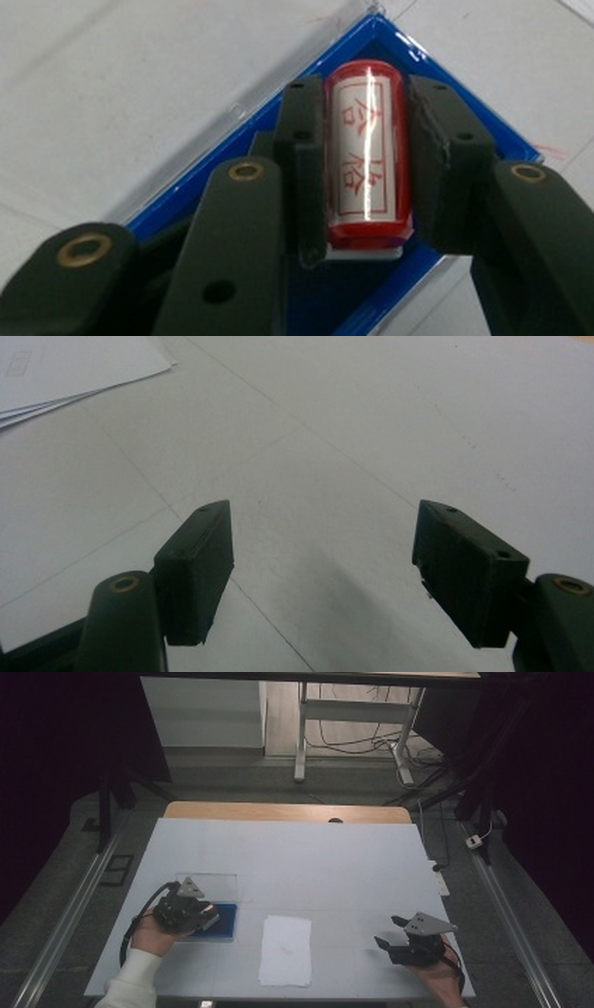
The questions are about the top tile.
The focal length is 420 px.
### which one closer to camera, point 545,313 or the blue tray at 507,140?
Point 545,313

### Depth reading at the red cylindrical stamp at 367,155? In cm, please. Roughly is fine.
Approximately 10 centimetres

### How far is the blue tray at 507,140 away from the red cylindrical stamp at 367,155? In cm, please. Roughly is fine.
Approximately 7 centimetres

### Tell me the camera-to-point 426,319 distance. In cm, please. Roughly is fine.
Approximately 15 centimetres

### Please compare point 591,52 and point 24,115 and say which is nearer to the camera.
Point 591,52

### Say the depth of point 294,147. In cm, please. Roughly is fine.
Approximately 8 centimetres

